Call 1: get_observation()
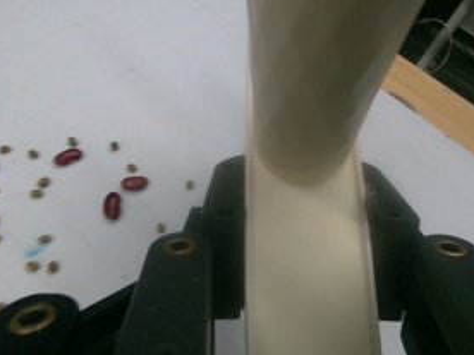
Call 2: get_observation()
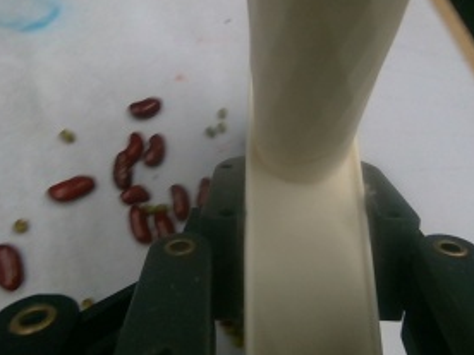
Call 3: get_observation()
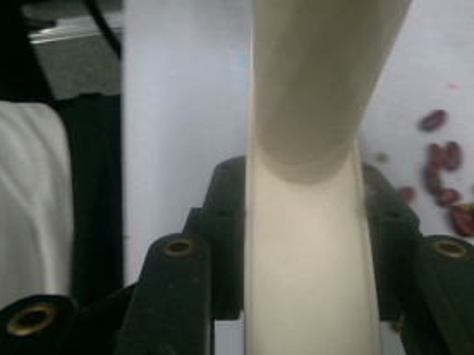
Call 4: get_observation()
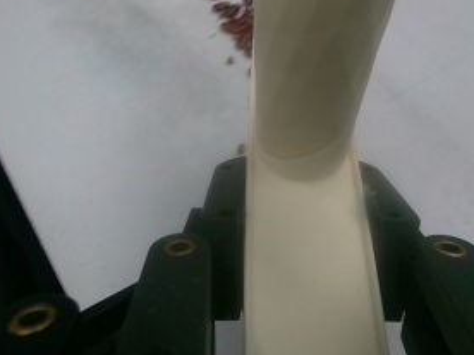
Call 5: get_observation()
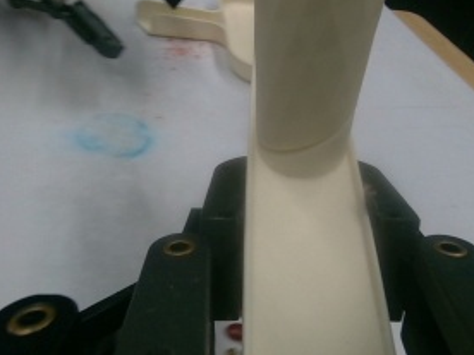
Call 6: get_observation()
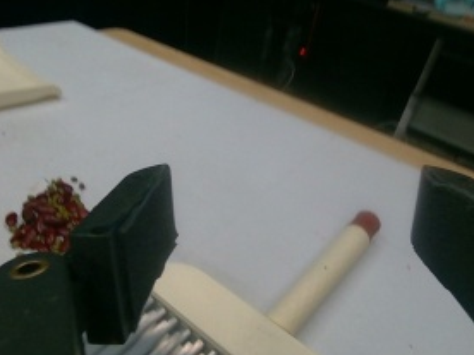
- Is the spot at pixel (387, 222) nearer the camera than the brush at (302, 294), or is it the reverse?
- The brush at (302, 294)
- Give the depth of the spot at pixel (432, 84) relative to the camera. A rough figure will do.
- 1536 mm
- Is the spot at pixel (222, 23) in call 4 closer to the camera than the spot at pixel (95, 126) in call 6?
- Yep
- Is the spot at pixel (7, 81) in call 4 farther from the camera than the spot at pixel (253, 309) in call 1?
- Yep
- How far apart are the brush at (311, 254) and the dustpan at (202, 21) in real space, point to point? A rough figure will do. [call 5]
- 329 mm
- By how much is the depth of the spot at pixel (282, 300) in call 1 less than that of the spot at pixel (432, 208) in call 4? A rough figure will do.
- 124 mm
